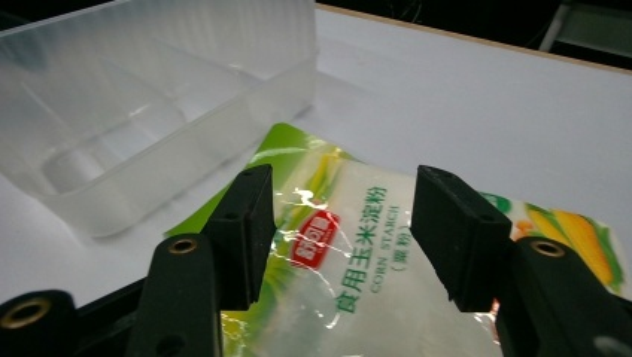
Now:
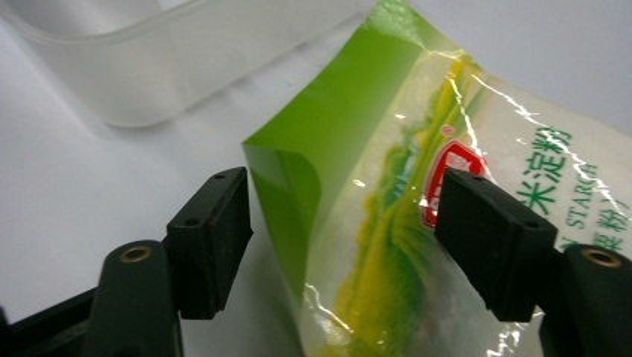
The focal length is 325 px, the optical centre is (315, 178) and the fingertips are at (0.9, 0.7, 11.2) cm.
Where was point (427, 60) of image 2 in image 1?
[307, 158]
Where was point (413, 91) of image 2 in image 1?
[294, 181]
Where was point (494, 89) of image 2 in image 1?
[346, 169]
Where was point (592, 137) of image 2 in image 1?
[399, 188]
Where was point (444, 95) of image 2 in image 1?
[315, 180]
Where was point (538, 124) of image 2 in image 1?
[370, 186]
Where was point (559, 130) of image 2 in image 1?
[380, 187]
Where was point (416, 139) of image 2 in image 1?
[291, 212]
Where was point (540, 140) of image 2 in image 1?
[369, 197]
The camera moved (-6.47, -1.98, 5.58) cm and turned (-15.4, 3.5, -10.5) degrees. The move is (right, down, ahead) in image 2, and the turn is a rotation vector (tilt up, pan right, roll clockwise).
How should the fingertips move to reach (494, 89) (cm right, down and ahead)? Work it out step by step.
Same point in image 1: (346, 169)
Lens distortion: small
With the camera's turn undone = (346, 169) rotated by (15.4, -3.5, 10.5) degrees = (336, 84)
Parallax in x = 336 - 494 = -158 px
Pixels from centre = 336 - 315 = 21 px
Depth = (focal length * move right - pixels from centre * move ahead) / parallax = (325 * (-6.47) - 21 * 5.58) / (-158) = (-2102.75 - 117.18) / (-158) = -2219.93 / (-158) = 14.1 cm
Right of the camera = (x - centre x) * depth / focal length = (494 - 315) * 14.1 / 325 = 7.8 cm
Down from the camera = (y - centre y) * depth / focal length = (89 - 178) * 14.1 / 325 = -3.9 cm
From the fingertips = (right, down, depth) - fingertips = (7.8, -3.9, 14.1) - (0.9, 0.7, 11.2) = (6.9, -4.6, 2.9) cm
Would closing now pinch that exact spot? no
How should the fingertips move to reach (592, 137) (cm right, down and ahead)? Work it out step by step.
Same point in image 1: (399, 188)
Lens distortion: small
With the camera's turn undone = (399, 188) rotated by (15.4, -3.5, 10.5) degrees = (385, 114)
Parallax in x = 385 - 592 = -207 px
Pixels from centre = 385 - 315 = 70 px
Depth = (focal length * move right - pixels from centre * move ahead) / parallax = (325 * (-6.47) - 70 * 5.58) / (-207) = (-2102.75 - 390.6) / (-207) = -2493.35 / (-207) = 12.0 cm
Right of the camera = (x - centre x) * depth / focal length = (592 - 315) * 12.0 / 325 = 10.2 cm
Down from the camera = (y - centre y) * depth / focal length = (137 - 178) * 12.0 / 325 = -1.5 cm
From the fingertips = (right, down, depth) - fingertips = (10.2, -1.5, 12.0) - (0.9, 0.7, 11.2) = (9.3, -2.2, 0.8) cm
Would closing now pinch that exact spot? no
